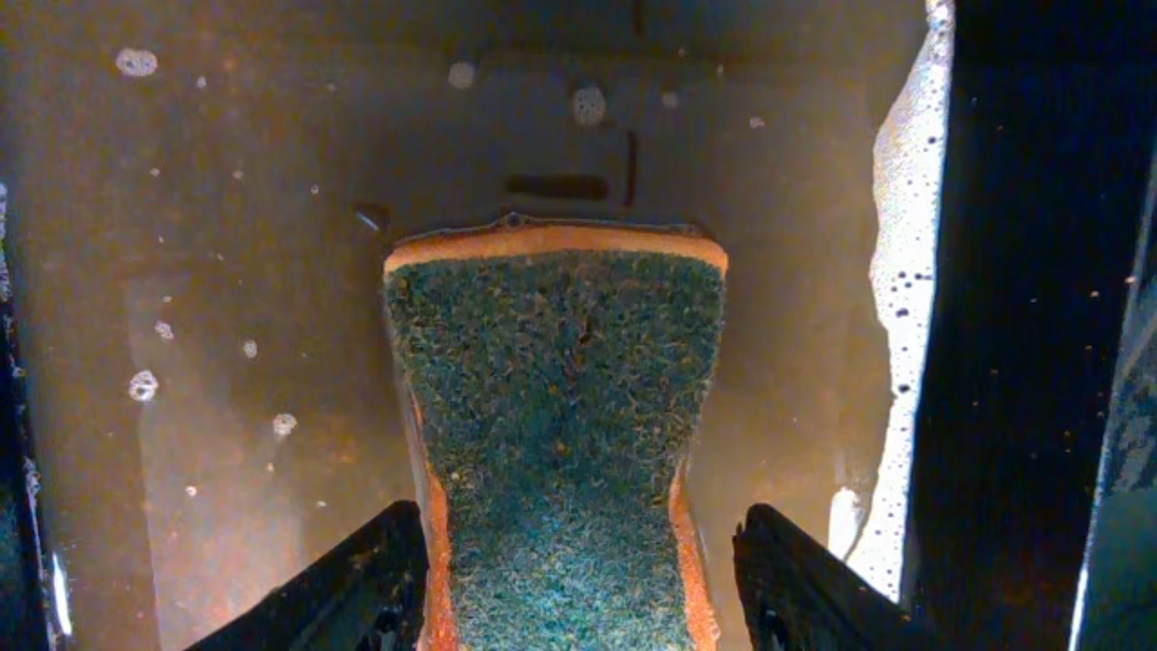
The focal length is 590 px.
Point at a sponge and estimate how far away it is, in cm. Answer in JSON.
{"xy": [561, 400], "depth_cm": 8.8}
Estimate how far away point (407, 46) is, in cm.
10.2
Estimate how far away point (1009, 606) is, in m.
0.101
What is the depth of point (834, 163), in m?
0.112
